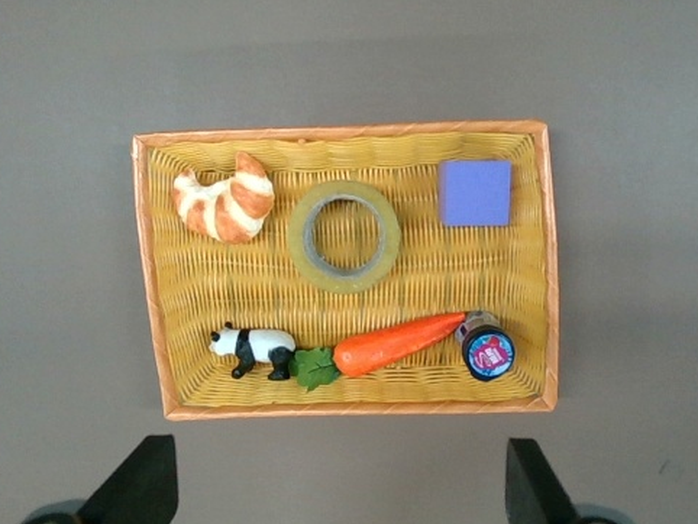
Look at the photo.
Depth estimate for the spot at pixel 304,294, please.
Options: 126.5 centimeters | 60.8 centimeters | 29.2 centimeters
60.8 centimeters
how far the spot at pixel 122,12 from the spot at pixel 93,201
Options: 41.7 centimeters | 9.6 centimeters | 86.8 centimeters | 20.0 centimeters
20.0 centimeters
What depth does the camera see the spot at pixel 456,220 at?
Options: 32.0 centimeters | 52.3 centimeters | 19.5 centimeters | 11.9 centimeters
52.3 centimeters
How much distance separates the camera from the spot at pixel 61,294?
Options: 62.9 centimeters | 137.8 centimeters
62.9 centimeters
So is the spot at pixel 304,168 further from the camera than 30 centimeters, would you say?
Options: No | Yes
Yes
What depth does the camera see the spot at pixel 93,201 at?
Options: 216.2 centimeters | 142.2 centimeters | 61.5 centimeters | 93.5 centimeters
61.5 centimeters
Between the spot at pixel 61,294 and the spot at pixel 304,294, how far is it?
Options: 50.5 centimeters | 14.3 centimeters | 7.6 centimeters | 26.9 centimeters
26.9 centimeters
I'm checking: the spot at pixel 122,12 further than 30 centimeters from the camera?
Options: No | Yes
Yes
